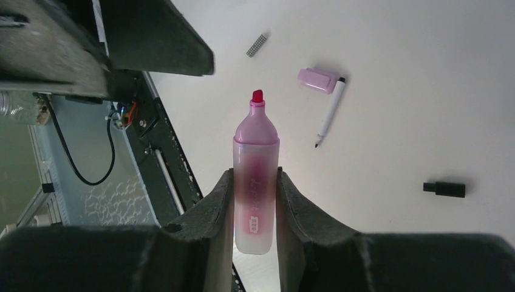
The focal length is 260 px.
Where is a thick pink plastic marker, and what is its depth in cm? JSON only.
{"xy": [256, 139], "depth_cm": 12.7}
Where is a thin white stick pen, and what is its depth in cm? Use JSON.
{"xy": [340, 83], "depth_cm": 30.5}
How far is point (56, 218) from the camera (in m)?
0.729
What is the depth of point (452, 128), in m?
0.253
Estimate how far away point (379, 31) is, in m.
0.290
